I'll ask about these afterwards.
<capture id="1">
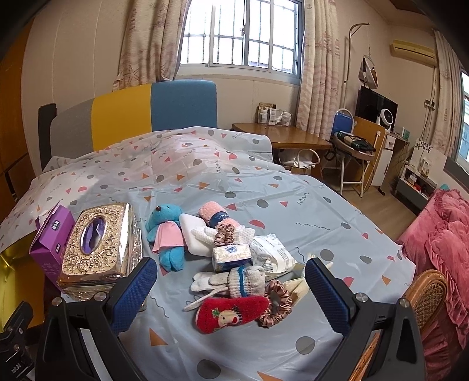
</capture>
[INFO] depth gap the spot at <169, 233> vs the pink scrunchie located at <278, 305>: 102 millimeters
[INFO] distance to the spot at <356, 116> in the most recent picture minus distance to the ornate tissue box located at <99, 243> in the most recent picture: 1285 millimeters
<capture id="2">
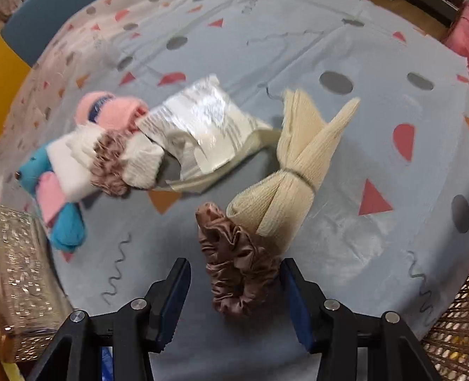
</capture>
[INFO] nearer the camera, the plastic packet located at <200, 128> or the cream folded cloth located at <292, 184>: The cream folded cloth
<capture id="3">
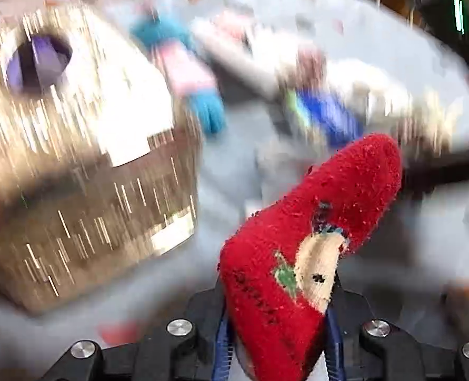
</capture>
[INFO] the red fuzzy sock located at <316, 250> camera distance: 89 millimeters
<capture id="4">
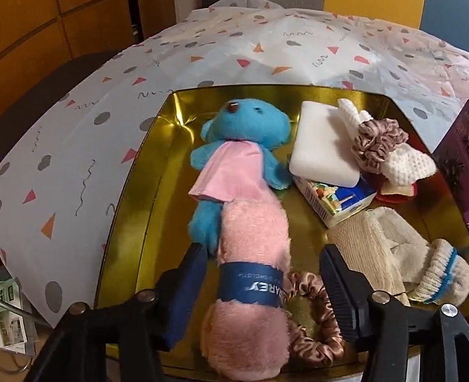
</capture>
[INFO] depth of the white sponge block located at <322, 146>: 190 millimeters
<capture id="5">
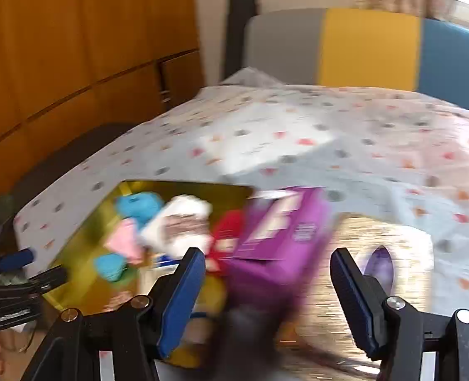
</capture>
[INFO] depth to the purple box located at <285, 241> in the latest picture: 190 millimeters
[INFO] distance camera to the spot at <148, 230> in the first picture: 355 millimeters
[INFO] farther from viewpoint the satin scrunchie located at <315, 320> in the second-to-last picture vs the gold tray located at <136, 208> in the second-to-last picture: The gold tray
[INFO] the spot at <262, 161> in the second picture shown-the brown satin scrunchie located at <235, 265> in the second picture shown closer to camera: The brown satin scrunchie located at <235, 265> in the second picture shown
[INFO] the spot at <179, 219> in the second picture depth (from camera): 149 millimeters
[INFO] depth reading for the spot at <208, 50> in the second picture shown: 208 millimeters
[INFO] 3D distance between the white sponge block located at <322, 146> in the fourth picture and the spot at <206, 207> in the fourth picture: 107 millimeters
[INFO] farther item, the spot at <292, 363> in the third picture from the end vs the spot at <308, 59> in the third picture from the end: The spot at <308, 59> in the third picture from the end
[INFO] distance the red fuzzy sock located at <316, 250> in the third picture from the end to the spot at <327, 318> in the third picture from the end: 20 millimeters
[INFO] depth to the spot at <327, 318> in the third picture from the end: 83 millimeters
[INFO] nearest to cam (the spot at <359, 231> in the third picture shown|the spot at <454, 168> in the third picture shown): The spot at <359, 231> in the third picture shown
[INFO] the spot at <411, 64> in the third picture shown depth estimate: 418 millimeters
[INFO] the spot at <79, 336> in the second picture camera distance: 47 millimeters
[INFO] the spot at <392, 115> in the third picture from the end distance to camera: 282 millimeters
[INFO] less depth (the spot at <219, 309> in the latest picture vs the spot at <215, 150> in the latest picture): The spot at <219, 309> in the latest picture
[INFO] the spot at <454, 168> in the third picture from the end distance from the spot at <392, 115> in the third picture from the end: 187 millimeters
